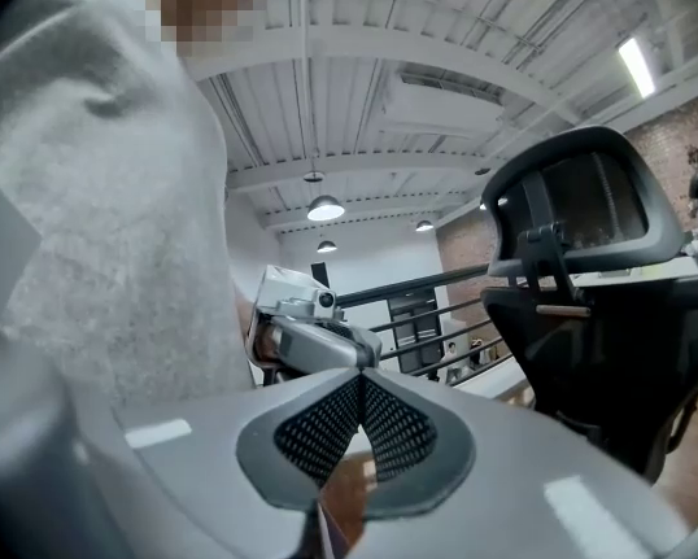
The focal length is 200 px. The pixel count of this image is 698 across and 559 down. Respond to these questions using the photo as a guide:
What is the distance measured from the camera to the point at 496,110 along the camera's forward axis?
1528 millimetres

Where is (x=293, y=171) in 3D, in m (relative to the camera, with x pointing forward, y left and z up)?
(2.750, 0.865, 1.648)

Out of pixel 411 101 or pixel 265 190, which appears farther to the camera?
pixel 265 190

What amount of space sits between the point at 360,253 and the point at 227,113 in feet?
16.05

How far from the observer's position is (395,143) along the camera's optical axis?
2.65m

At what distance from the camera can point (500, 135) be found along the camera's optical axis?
2314 millimetres

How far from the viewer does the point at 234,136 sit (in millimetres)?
1922

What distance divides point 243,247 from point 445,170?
4.05 m

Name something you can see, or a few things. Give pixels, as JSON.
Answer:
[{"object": "chair", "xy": [602, 305]}]

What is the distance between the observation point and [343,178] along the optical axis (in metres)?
3.59

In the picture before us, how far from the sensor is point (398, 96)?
144.8 centimetres

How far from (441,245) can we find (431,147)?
3.88m

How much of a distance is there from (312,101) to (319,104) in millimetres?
100

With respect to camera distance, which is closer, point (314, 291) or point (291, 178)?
point (314, 291)

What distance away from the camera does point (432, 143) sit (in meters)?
2.68

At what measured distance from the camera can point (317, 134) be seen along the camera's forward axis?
2241 mm

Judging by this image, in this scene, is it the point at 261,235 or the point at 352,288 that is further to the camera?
the point at 352,288

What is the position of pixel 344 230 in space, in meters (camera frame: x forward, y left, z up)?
(5.955, 0.149, 1.526)
